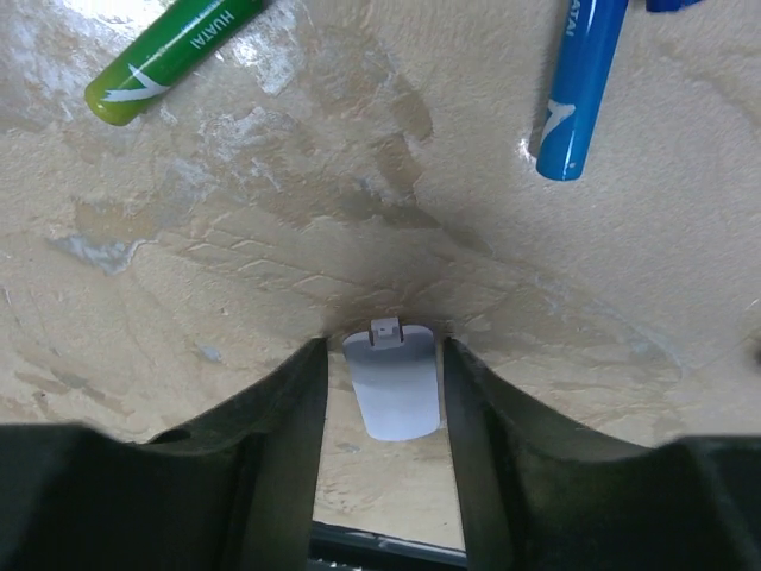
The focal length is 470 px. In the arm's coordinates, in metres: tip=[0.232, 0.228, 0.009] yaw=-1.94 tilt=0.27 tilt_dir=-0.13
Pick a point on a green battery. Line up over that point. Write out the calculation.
Green battery: at (194, 26)
Spot straight below the gripper: (385, 349)
Error right in the picture: about -0.036 m
Error up in the picture: about 0.091 m
Picture right, in the arm's axes = (cos(yaw), sin(yaw)) = (cos(-1.94), sin(-1.94)) = (-0.361, -0.933)
Picture up, in the arm's axes = (-sin(yaw), cos(yaw)) = (0.933, -0.361)
Move = error right * picture right + error up * picture up = -0.036 * (-0.361, -0.933) + 0.091 * (0.933, -0.361) = (0.098, 0.001) m
New position = tip + move = (0.232, 0.228) + (0.098, 0.001) = (0.330, 0.229) m
Distance to move = sqrt(0.098^2 + 0.001^2) = 0.098 m
Lined up already (within 0.02 m)? 0.098 >= 0.02, so no
